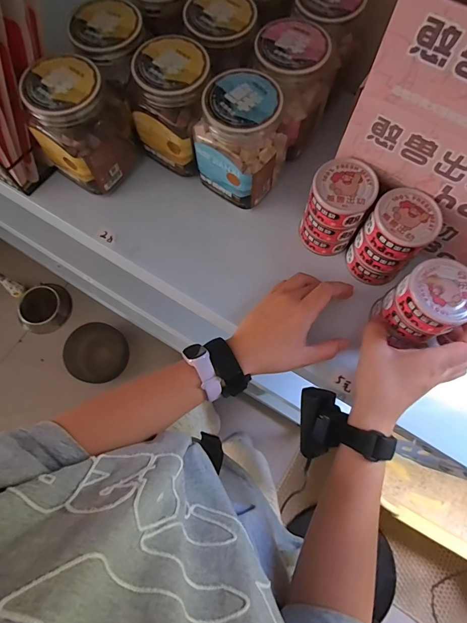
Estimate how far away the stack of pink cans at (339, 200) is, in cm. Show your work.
Edges: (362, 161), (308, 249)
Actual size ≈ 11.6 cm
Apparent size = √((362 - 308)² + (249 - 161)²) = 103 px
Focal length ≈ 350 px
Depth = focal length · actual size / apparent size = 350 · 11.6 / 103 = 39.4 cm
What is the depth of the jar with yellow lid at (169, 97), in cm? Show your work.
Edges: (185, 36), (166, 167)
Actual size ≈ 15.7 cm
Apparent size = √((185 - 166)² + (167 - 36)²) = 132 px
Depth = focal length · actual size / apparent size = 350 · 15.7 / 132 = 41.6 cm
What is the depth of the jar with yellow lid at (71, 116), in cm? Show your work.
Edges: (32, 65), (126, 178)
Actual size ≈ 17.1 cm
Apparent size = √((126 - 32)² + (178 - 65)²) = 147 px
Depth = focal length · actual size / apparent size = 350 · 17.1 / 147 = 40.7 cm
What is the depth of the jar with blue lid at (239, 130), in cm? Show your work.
Edges: (239, 68), (239, 207)
Actual size ≈ 15.9 cm
Apparent size = 207 - 68 = 139 px
Depth = focal length · actual size / apparent size = 350 · 15.9 / 139 = 40.0 cm
